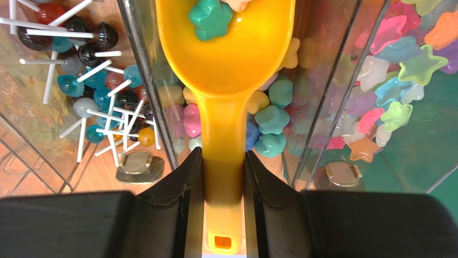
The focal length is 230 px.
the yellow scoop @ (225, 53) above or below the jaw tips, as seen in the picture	above
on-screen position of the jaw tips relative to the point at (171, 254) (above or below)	above
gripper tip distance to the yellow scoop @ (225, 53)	0.07 m
